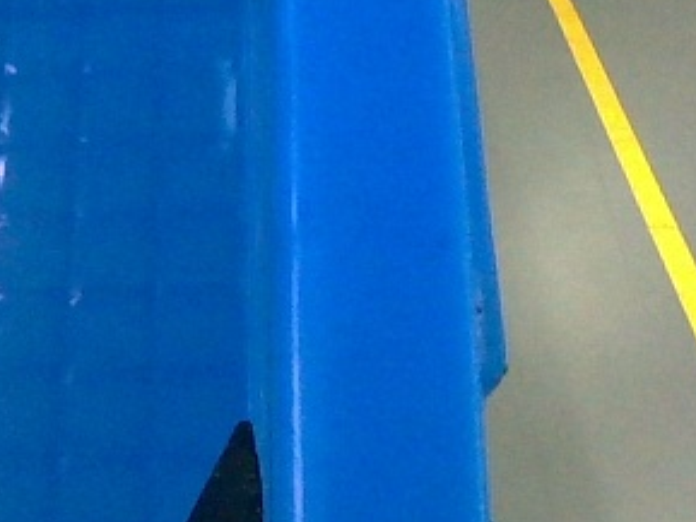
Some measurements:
Operator: Work out how far point (37, 261) is from the camera's viewpoint.
1) 16.7 centimetres
2) 33.1 centimetres
3) 46.5 centimetres
4) 23.5 centimetres
Robot: 4
Operator: Is it the case that point (434, 82) is closer to the camera than point (124, 102)?
1) Yes
2) No
Robot: 1
Operator: I'm trying to figure out if point (225, 460) or point (208, 376) is closer to the camera. Which?
1) point (225, 460)
2) point (208, 376)
Robot: 1
Operator: I want the one farther from the camera, point (78, 109) or point (355, 354).
1) point (78, 109)
2) point (355, 354)
Robot: 1
Operator: need distance point (225, 460) to point (78, 109)
1) 18.9 centimetres
2) 11.6 centimetres
Robot: 1
Operator: Calculate the distance from point (355, 354) to point (208, 376).
1) 47.7 centimetres
2) 27.6 centimetres
3) 82.3 centimetres
4) 16.0 centimetres
Robot: 4
Operator: Compute the norm of the vector from point (434, 82) to point (37, 261).
1) 82.2 centimetres
2) 38.1 centimetres
3) 17.7 centimetres
Robot: 3
